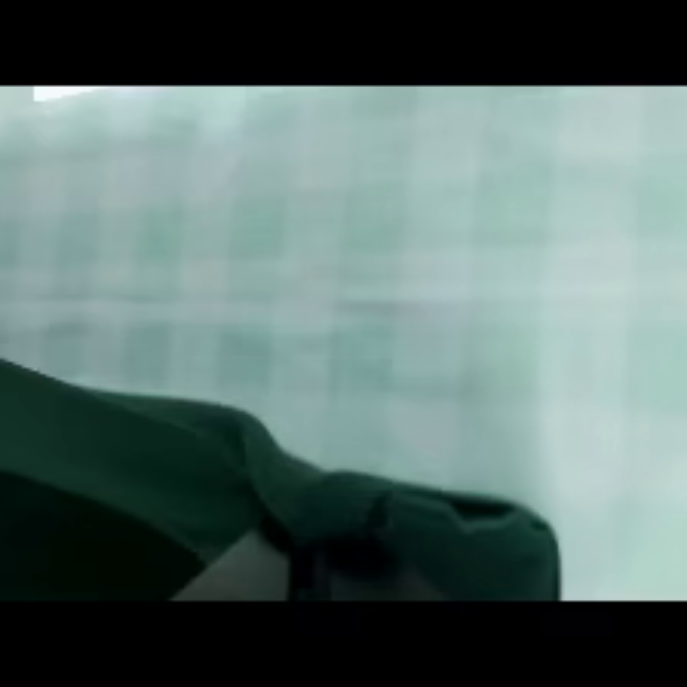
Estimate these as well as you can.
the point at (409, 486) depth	15.4 inches.
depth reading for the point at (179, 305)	19.2 inches.
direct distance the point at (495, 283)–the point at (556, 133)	3.4 inches.
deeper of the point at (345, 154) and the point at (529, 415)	The point at (345, 154).
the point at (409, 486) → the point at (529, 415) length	3.0 inches.
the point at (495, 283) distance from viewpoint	15.2 inches.
